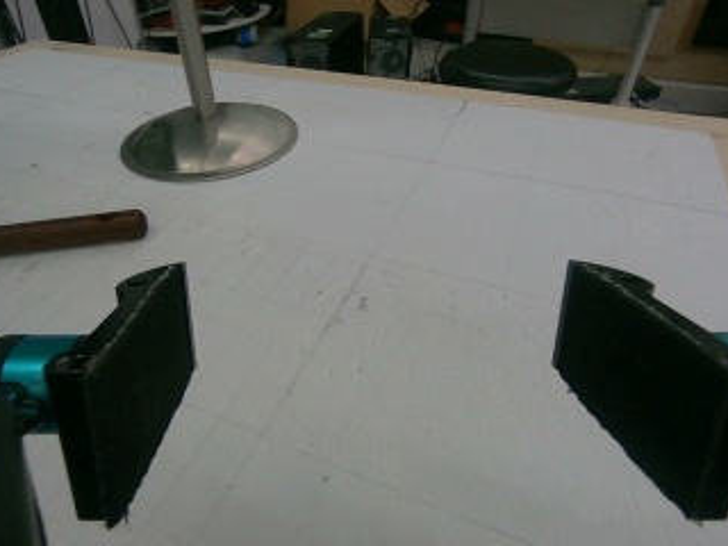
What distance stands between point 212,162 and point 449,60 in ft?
3.29

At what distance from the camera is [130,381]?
7.2cm

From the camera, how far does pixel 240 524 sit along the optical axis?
0.17m

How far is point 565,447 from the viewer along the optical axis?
7.85 inches

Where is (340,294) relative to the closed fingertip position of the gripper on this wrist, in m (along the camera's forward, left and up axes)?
(0.152, 0.013, -0.005)

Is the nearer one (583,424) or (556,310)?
(583,424)

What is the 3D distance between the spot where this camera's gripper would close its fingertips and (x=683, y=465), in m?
0.06

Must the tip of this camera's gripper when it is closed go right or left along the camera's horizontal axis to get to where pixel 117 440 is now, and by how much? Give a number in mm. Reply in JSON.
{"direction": "left", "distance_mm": 35}

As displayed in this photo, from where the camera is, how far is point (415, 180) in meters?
0.36

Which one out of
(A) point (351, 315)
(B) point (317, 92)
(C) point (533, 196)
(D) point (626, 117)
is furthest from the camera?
(B) point (317, 92)

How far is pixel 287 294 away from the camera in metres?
0.26

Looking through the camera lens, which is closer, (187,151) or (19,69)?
(187,151)

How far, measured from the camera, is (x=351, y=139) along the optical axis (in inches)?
16.11

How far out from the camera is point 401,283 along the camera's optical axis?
27.2 centimetres

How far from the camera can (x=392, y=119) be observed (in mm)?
441

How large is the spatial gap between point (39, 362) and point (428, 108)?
0.44 m

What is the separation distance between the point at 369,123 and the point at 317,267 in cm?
20.0

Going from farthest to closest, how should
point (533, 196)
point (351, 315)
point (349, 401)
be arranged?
point (533, 196)
point (351, 315)
point (349, 401)

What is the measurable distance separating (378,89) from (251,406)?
38.0 centimetres

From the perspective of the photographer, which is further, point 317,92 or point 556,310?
point 317,92

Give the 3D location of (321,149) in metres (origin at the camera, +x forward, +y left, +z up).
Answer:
(0.397, 0.035, 0.100)

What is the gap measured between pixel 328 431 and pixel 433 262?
12.2 cm

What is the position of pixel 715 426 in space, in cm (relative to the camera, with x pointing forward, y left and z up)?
(7.1, -4.7, -2.1)

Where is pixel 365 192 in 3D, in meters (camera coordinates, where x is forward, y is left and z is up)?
(0.346, 0.000, 0.056)

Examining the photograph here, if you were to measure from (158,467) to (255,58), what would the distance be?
9.813 ft

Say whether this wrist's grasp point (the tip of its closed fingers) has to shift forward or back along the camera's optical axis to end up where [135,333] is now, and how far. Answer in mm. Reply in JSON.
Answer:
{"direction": "back", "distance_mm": 38}

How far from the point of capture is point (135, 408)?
0.07 meters
